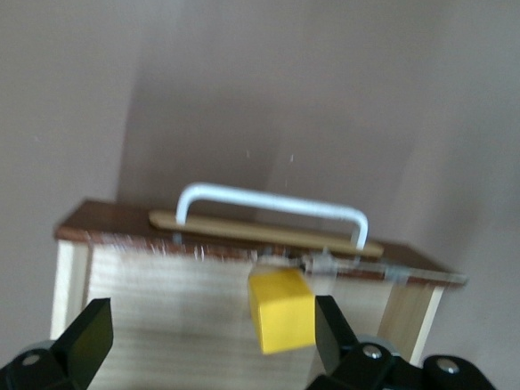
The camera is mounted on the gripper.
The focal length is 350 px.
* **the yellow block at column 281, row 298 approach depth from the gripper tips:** 112 millimeters
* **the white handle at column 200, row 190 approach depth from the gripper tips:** 111 millimeters
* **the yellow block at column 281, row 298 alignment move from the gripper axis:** right 48 millimeters, down 53 millimeters
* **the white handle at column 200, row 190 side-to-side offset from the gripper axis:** left 17 millimeters
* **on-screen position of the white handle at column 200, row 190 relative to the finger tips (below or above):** above
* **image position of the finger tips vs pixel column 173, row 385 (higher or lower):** higher
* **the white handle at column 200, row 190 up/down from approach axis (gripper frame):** up 37 millimeters
